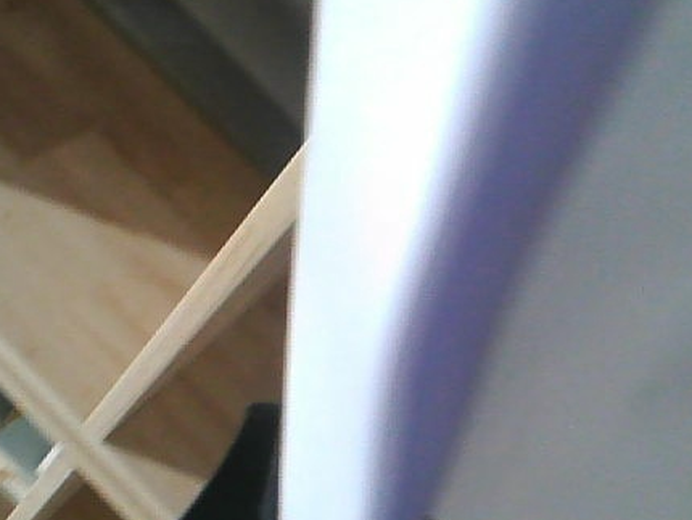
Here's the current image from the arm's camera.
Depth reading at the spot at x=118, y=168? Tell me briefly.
Around 670 mm.
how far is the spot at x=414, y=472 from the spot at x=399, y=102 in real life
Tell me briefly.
Best guess: 44 mm.
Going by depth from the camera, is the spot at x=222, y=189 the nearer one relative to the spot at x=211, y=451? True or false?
false
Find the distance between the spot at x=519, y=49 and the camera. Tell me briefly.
I'd estimate 92 mm.
